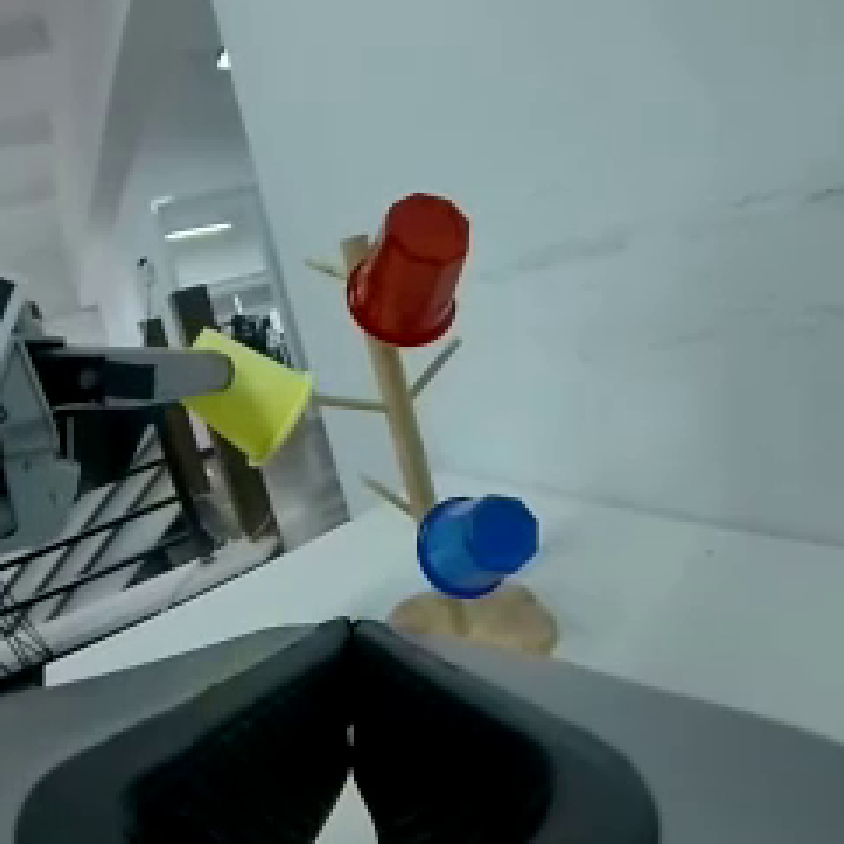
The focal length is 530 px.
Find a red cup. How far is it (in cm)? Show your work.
Position in the image: (404, 292)
Endpoints: (390, 344), (423, 194)
Apparent span = √((423 - 390)² + (344 - 194)²) = 154 px
Physical span ≈ 9.5 cm
Distance = focal length · physical span / apparent span = 530 · 9.5 / 154 = 32.7 cm
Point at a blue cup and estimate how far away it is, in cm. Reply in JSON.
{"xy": [481, 541], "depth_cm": 31.5}
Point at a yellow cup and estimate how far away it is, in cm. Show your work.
Position in the image: (264, 404)
Endpoints: (221, 433), (259, 354)
Apparent span = √((259 - 221)² + (433 - 354)²) = 88 px
Physical span ≈ 5.6 cm
Distance = focal length · physical span / apparent span = 530 · 5.6 / 88 = 33.7 cm
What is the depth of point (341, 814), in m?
0.276
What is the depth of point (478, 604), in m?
0.445
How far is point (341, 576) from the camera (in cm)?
58.6
